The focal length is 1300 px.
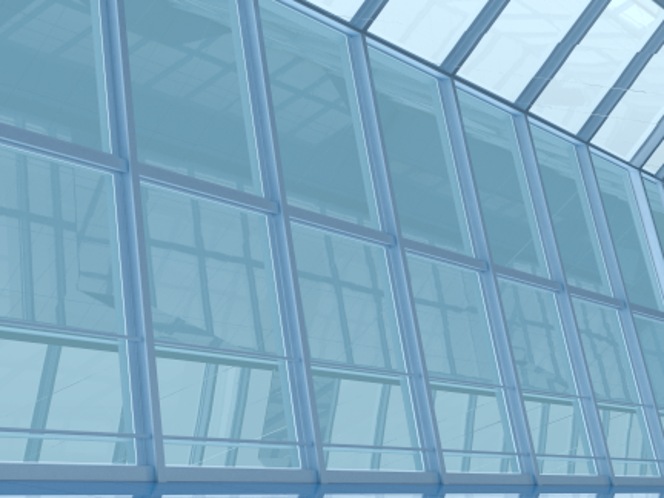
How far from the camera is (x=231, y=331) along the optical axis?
44.3 m

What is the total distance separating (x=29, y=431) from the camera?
8.75m

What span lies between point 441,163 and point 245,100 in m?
8.82

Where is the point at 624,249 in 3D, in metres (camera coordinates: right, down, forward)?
(8.59, -0.07, 39.39)

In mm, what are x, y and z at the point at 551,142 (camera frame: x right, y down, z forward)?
(6862, -3352, 41204)

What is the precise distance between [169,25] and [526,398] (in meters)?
21.1

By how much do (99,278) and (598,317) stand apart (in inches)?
756

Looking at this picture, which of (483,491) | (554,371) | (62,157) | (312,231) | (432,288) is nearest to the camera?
(62,157)

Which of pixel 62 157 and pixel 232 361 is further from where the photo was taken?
pixel 232 361

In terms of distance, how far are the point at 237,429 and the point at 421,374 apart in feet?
101

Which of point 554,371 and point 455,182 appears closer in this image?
point 554,371

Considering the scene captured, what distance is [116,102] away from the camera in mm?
10426

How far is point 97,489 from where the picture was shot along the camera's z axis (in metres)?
8.43

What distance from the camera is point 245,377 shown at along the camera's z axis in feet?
142

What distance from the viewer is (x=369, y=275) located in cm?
4088

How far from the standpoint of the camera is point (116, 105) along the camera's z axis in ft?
34.2

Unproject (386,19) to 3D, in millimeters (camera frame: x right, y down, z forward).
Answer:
(551, -2277, 12922)

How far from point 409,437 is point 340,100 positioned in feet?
38.5

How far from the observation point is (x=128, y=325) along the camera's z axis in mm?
9905

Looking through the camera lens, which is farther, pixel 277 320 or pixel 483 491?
pixel 277 320

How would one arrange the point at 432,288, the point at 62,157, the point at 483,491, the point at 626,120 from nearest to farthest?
the point at 62,157 < the point at 483,491 < the point at 626,120 < the point at 432,288

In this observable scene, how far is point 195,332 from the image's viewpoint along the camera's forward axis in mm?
45256

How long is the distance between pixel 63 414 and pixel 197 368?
6355 mm
